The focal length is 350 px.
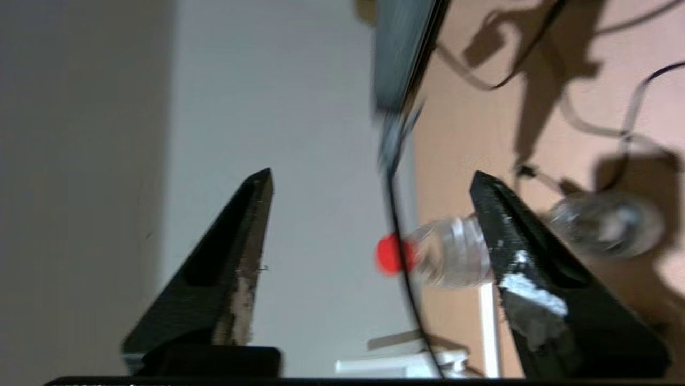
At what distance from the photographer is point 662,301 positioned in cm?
31.1

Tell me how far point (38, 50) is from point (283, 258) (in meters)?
0.345

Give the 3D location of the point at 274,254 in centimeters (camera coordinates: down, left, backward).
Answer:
(7.3, 8.9, -45.3)

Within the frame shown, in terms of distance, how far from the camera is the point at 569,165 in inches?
15.28

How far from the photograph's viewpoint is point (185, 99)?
16.62 inches

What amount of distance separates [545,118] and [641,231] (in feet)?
0.562

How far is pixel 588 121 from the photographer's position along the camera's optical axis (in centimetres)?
37.3

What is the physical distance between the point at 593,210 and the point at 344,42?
43.4cm

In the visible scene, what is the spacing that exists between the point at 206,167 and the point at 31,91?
180 mm

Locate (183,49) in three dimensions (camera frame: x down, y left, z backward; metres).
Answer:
(-0.187, 0.198, -0.430)

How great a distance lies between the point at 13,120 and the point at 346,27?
1.499 feet

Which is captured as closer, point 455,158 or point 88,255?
point 88,255

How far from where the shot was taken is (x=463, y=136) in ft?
1.732

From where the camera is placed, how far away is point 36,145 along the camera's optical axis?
34.6 centimetres

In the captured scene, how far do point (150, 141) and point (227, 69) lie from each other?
140 mm

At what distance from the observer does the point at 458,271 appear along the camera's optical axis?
0.318 metres

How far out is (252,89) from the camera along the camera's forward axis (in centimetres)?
47.0

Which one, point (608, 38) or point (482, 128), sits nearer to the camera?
point (608, 38)

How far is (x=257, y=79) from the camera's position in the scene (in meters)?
0.476

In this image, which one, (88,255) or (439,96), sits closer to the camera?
(88,255)

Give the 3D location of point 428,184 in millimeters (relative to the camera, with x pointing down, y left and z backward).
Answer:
(-24, -147, -588)
